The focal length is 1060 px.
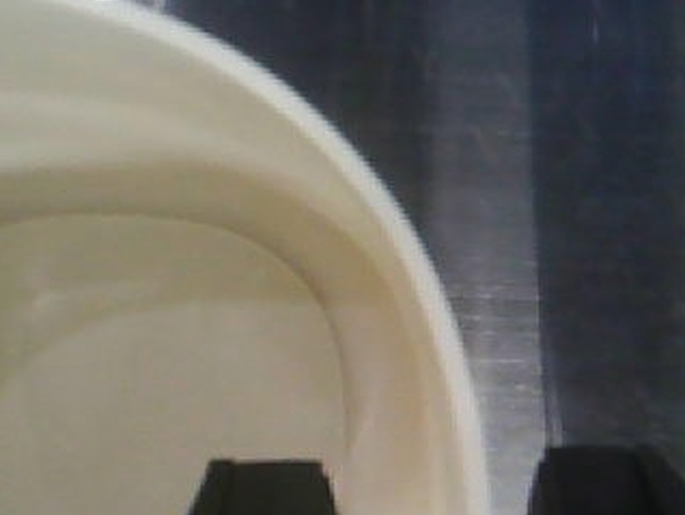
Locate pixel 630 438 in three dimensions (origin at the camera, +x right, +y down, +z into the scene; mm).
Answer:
(56, 35, 203)

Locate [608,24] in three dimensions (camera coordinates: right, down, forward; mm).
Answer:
(52, -46, 206)

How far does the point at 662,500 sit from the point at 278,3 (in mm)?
143

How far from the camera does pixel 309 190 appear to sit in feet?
0.575

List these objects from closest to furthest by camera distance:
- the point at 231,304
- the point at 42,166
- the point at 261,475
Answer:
the point at 261,475 → the point at 42,166 → the point at 231,304

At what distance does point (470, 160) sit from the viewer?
20.6 centimetres

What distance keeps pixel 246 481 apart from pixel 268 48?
12.6 cm

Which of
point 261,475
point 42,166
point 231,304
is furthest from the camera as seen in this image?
point 231,304

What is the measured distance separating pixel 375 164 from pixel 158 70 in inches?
1.92

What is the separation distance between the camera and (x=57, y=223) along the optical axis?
0.183 m

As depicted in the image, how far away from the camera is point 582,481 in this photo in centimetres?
9.8

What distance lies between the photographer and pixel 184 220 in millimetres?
189

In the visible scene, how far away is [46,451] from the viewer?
0.192m

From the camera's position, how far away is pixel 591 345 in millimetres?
204

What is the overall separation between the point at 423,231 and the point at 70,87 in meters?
0.078

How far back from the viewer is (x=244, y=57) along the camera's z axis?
21.0 centimetres

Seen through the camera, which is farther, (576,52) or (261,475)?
(576,52)

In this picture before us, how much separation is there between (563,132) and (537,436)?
59mm

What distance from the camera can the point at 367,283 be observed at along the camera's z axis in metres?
0.178

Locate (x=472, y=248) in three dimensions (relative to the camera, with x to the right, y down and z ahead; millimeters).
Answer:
(25, -2, 205)

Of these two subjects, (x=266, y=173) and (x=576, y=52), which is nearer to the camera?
(x=266, y=173)

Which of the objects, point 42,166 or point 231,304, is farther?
point 231,304

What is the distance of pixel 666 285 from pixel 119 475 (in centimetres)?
10.8
